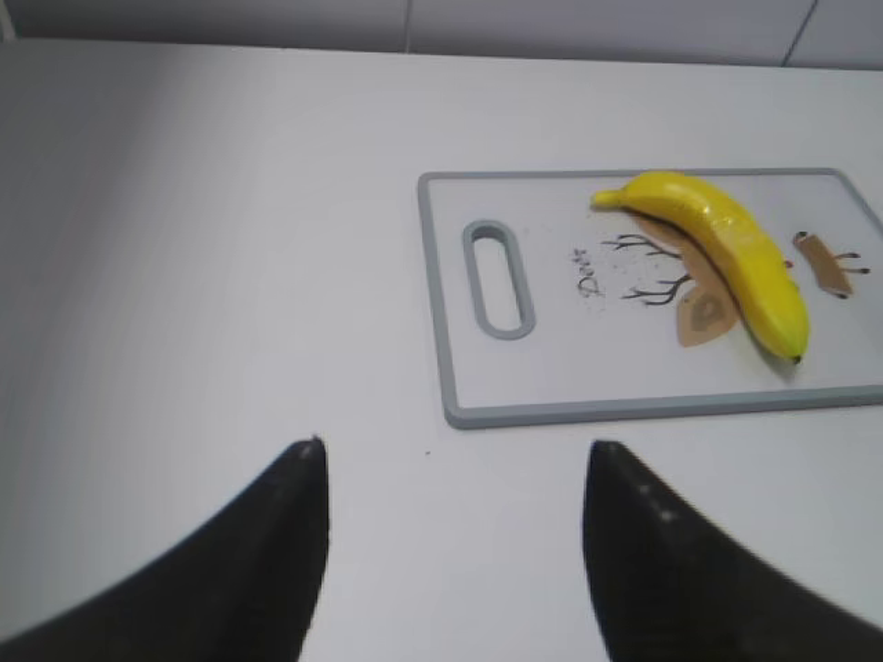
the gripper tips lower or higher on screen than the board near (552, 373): lower
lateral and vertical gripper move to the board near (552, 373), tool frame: 6 centimeters right, 11 centimeters down
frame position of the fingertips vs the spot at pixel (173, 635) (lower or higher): higher
